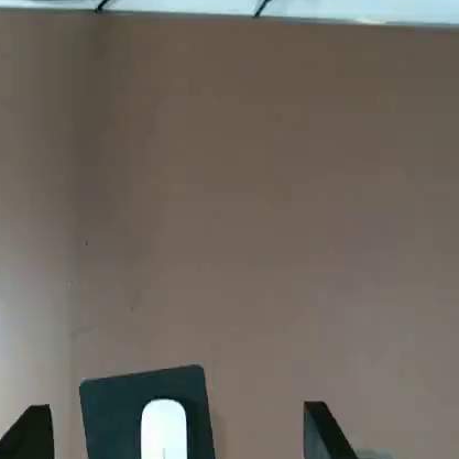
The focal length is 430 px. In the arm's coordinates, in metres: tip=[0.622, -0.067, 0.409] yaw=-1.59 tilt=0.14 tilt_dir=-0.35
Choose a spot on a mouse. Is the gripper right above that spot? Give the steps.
Mouse: pixel (165, 440)
Spot straight below the gripper: (185, 303)
Gap right in the image: about -0.027 m
Gap up in the image: about -0.163 m
Image right, in the arm's axes = (cos(yaw), sin(yaw)) = (cos(-1.59), sin(-1.59)) = (-0.019, -1.000)
Image up, in the arm's axes = (-sin(yaw), cos(yaw)) = (1.000, -0.019)
Move = gap right * image right + gap up * image up = -0.027 * (-0.019, -1.000) + (-0.163) * (1.000, -0.019) = (-0.162, 0.030) m
Goal = tip + move = (0.622, -0.067) + (-0.162, 0.030) = (0.460, -0.037) m
Distance to move = sqrt((-0.162)^2 + 0.030^2) = 0.165 m
Lined up (within 0.02 m)? 0.165 >= 0.02, so no
